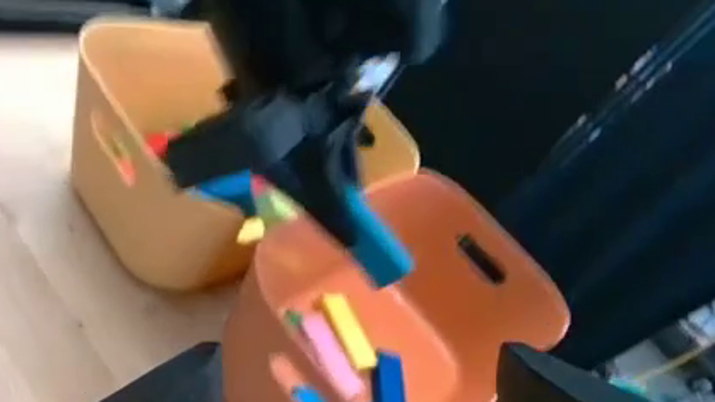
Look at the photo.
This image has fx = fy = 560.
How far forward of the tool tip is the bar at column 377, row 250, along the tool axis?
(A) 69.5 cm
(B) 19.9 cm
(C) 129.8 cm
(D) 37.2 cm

(B)

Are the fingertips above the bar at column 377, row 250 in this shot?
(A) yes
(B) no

(B)

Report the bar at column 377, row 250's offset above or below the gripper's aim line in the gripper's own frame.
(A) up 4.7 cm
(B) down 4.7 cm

(B)

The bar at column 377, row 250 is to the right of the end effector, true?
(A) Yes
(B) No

(A)

